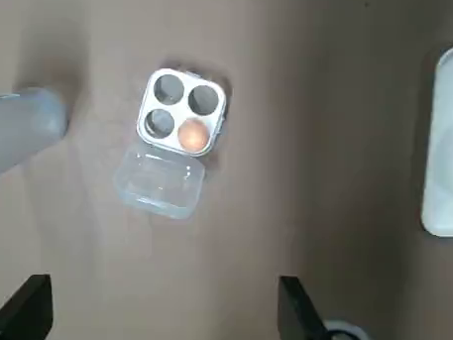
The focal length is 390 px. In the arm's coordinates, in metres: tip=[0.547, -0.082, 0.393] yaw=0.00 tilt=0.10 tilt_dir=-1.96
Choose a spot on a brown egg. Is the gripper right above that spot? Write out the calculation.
Brown egg: pixel (191, 132)
Going straight down, the gripper lands at: (196, 137)
Error right in the picture: about -0.006 m
Error up in the picture: about 0.006 m
Picture right, in the arm's axes = (cos(yaw), sin(yaw)) = (cos(0.00), sin(0.00)) = (1.000, 0.000)
Picture up, in the arm's axes = (-sin(yaw), cos(yaw)) = (0.000, 1.000)
Move = error right * picture right + error up * picture up = -0.006 * (1.000, 0.000) + 0.006 * (0.000, 1.000) = (-0.006, 0.006) m
New position = tip + move = (0.547, -0.082) + (-0.006, 0.006) = (0.541, -0.076) m
Distance to move = sqrt((-0.006)^2 + 0.006^2) = 0.008 m
Lined up (within 0.02 m)? 0.008 < 0.02, so yes
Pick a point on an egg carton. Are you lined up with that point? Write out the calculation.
Egg carton: pixel (178, 96)
Going straight down, the gripper lands at: (196, 137)
Error right in the picture: about -0.025 m
Error up in the picture: about 0.049 m
Picture right, in the arm's axes = (cos(yaw), sin(yaw)) = (cos(0.00), sin(0.00)) = (1.000, 0.000)
Picture up, in the arm's axes = (-sin(yaw), cos(yaw)) = (0.000, 1.000)
Move = error right * picture right + error up * picture up = -0.025 * (1.000, 0.000) + 0.049 * (0.000, 1.000) = (-0.025, 0.049) m
New position = tip + move = (0.547, -0.082) + (-0.025, 0.049) = (0.522, -0.033) m
Distance to move = sqrt((-0.025)^2 + 0.049^2) = 0.055 m
Lined up (within 0.02 m)? 0.055 >= 0.02, so no
